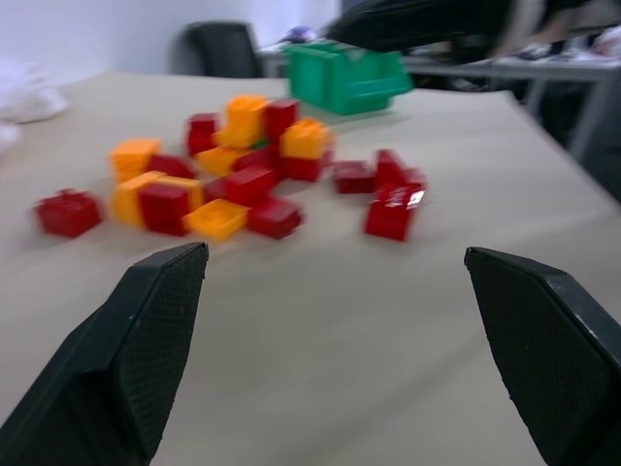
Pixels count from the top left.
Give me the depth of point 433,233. 28.9 centimeters
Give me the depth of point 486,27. 20.6 centimeters
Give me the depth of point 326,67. 54.4 centimeters
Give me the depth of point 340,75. 53.5 centimeters
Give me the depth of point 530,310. 7.4 centimeters
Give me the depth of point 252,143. 35.0 centimeters
